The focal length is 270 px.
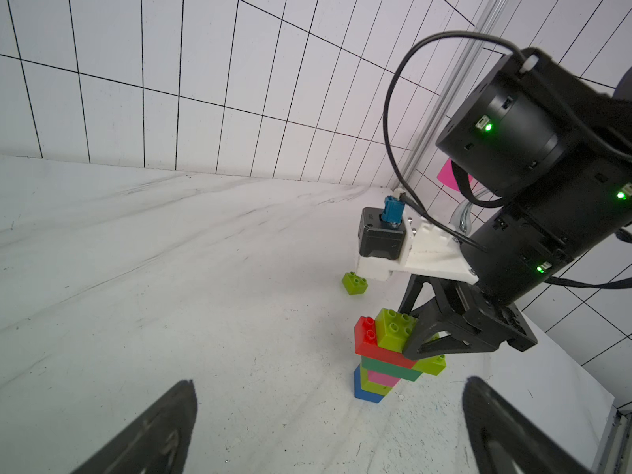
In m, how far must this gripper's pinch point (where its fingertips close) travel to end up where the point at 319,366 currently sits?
0.246

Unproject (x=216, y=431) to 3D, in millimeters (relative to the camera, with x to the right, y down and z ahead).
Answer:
(-88, 163, 240)

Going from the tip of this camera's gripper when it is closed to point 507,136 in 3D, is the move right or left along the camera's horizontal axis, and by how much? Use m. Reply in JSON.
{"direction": "right", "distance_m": 0.113}

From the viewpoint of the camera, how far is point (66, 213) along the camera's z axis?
34.9 centimetres

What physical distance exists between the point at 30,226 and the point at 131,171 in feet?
0.544

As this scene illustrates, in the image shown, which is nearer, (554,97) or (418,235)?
(554,97)

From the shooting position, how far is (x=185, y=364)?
27.0 cm

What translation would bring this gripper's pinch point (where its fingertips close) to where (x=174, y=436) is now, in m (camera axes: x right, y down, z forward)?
(-0.047, 0.008, -0.011)

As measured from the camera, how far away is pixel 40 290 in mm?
273

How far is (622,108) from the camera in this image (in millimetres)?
141

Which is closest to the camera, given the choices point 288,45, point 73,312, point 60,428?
point 60,428

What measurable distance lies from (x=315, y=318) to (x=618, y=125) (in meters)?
0.329

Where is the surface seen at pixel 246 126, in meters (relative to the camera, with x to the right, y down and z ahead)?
(-0.143, -0.216, 0.560)

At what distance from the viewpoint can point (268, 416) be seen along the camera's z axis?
26.3 centimetres

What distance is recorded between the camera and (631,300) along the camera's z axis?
0.484 m

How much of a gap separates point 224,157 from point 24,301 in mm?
394

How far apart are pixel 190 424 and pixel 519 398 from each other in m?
0.502

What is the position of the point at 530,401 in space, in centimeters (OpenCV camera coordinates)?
(33.5, 24.0, 40.4)

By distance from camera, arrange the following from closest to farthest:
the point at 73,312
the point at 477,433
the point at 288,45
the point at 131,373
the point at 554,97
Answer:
the point at 477,433 < the point at 554,97 < the point at 131,373 < the point at 73,312 < the point at 288,45

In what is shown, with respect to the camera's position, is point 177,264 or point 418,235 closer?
point 418,235

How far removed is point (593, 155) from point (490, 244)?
0.254 feet

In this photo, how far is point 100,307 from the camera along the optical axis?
0.925ft

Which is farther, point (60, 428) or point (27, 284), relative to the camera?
point (27, 284)

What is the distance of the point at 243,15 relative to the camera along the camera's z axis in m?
0.445

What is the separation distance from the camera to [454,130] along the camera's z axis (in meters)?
0.172

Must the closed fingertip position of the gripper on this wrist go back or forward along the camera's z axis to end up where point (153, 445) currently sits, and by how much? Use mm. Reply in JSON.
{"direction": "back", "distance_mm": 20}

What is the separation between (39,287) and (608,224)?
18.64 inches
